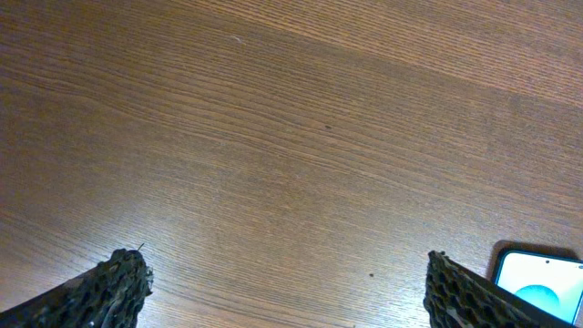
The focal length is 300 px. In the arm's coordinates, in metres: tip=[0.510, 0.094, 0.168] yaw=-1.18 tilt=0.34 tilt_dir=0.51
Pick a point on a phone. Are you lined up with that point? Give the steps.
Phone: at (541, 277)
Going straight down, the gripper lands at: (299, 178)
Gap right in the picture ~ 0.222 m
Gap up in the picture ~ -0.088 m
Picture right, in the arm's axes = (cos(yaw), sin(yaw)) = (cos(-1.18), sin(-1.18)) = (0.381, -0.925)
Picture up, in the arm's axes = (-sin(yaw), cos(yaw)) = (0.925, 0.381)
Move = gap right * picture right + gap up * picture up = 0.222 * (0.381, -0.925) + (-0.088) * (0.925, 0.381) = (0.003, -0.239) m
Goal = tip + move = (0.510, 0.094) + (0.003, -0.239) = (0.513, -0.145) m
Length of the move = sqrt(0.003**2 + (-0.239)**2) = 0.239 m
Lined up (within 0.02 m)? 0.239 >= 0.02, so no
